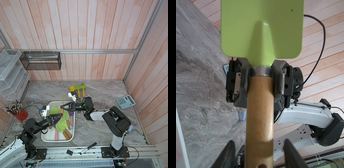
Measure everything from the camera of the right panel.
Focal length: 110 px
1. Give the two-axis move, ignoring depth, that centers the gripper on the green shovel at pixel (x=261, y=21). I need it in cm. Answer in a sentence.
For the TCP to aim directly at the green shovel at pixel (x=261, y=21), the required in-plane correction is 0.2 cm right and 9.1 cm up.
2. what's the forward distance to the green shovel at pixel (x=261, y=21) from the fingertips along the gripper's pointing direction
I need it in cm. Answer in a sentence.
Along where the gripper points, the separation between its tips and the green shovel at pixel (x=261, y=21) is 3.5 cm.
